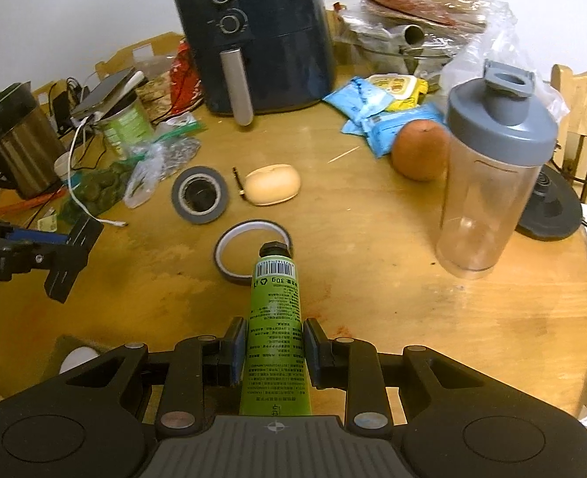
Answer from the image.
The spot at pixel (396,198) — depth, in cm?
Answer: Looks like 39.1 cm.
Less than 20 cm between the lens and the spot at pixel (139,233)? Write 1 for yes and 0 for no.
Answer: 0
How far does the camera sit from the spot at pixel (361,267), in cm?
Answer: Somewhere near 33.5 cm.
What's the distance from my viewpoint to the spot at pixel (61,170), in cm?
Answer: Maybe 49.4 cm.
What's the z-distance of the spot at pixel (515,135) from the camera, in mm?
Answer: 170 mm or so.
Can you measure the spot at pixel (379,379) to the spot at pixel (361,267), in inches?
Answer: Roughly 10.4 in in a straight line.
